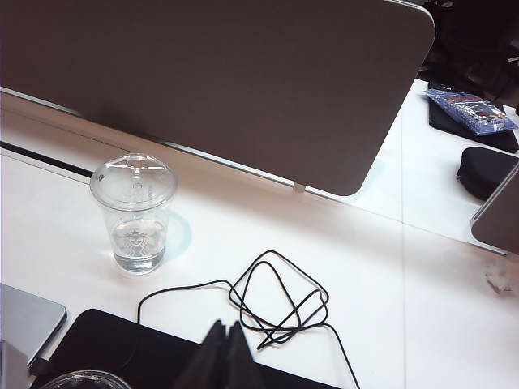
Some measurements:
<question>Should the TCP slide left or right to align with the laptop at pixel (x=31, y=318)?</question>
<answer>left</answer>
<question>What's the camera's distance to the laptop at pixel (x=31, y=318) in inches?</question>
<answer>16.4 in</answer>
